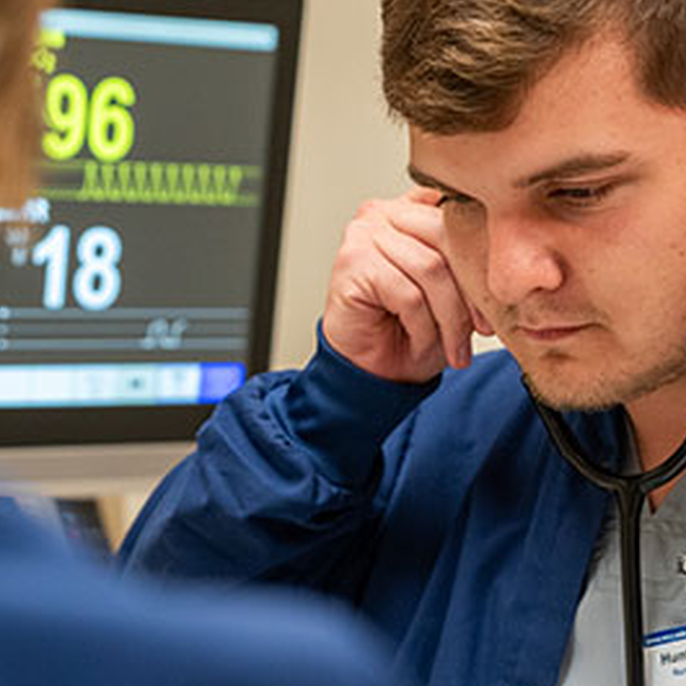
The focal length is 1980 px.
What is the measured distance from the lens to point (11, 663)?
398 millimetres

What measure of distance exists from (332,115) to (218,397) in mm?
454

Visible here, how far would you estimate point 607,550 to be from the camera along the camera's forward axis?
151cm

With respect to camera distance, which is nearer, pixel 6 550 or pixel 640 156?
pixel 6 550

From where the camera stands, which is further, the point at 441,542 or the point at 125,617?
the point at 441,542

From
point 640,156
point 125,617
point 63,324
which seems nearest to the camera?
point 125,617

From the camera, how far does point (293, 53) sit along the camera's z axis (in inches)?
92.2

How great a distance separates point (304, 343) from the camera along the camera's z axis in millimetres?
2611

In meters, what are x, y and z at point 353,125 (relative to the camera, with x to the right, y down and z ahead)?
(0.01, -0.28, 2.59)

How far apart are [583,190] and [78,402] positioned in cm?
103

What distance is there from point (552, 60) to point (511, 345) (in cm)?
22

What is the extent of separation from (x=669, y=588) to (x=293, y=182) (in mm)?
1251

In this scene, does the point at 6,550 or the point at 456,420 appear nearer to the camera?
the point at 6,550

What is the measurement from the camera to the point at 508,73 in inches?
54.7

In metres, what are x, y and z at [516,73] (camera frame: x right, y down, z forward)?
(0.12, -0.19, 1.39)

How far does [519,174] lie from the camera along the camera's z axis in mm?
1411

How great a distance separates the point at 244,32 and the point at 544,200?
3.15ft

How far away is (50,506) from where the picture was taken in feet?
7.44

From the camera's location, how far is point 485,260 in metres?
1.50

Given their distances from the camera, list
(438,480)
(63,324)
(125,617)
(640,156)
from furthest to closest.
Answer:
(63,324), (438,480), (640,156), (125,617)

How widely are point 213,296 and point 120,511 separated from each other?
1.88 feet

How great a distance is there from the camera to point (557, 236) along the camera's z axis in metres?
1.42

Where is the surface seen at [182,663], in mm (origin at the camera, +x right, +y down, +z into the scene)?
(-33, 66, 406)
